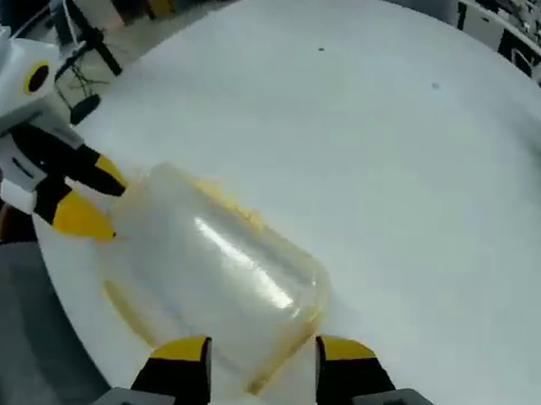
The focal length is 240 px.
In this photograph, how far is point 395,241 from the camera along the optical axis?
20.3 cm

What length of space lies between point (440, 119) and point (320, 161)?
20.8 centimetres

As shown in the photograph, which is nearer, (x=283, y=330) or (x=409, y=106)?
(x=283, y=330)

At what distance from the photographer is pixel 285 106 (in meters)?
0.304

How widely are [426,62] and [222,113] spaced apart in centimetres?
41.7

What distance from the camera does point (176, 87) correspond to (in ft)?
1.244

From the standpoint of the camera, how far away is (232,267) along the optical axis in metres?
0.212

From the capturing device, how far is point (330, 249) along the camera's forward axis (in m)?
0.209

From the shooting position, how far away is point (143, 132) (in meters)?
0.330

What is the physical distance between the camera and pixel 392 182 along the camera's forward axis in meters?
0.231

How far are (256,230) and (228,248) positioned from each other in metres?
0.032

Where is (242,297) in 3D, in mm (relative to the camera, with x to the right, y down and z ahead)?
(-24, 84, 199)

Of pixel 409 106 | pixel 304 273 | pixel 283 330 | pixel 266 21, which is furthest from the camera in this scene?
pixel 266 21

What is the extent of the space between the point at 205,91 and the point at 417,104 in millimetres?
330

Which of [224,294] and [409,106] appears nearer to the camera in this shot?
[224,294]

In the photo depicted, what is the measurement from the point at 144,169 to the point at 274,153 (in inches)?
6.87

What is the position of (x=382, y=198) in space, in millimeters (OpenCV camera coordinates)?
(114, -6, 224)

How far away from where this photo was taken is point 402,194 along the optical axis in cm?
22.3

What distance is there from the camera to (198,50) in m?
0.453

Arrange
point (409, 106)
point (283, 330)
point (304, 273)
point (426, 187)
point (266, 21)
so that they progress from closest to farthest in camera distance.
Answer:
point (283, 330), point (304, 273), point (426, 187), point (409, 106), point (266, 21)

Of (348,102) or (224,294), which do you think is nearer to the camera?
(224,294)

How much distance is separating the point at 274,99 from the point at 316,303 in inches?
10.45

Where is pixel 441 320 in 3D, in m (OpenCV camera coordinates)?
(0.162, 0.104, 0.160)
